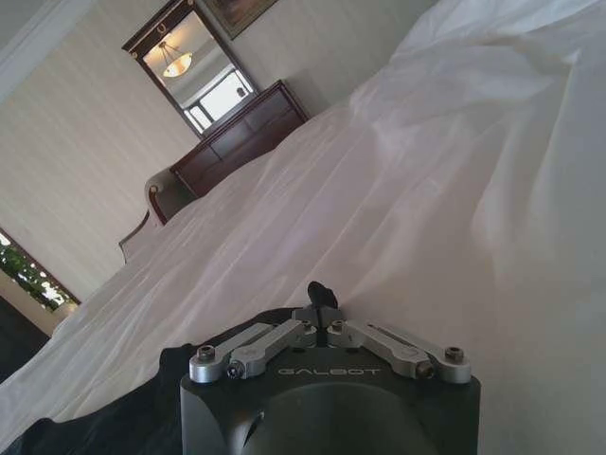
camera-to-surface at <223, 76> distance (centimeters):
317
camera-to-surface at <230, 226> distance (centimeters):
64
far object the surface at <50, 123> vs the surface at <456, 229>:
surface at <50, 123>
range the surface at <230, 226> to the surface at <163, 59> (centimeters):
306
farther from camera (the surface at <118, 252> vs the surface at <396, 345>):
surface at <118, 252>
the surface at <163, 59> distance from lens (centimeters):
313
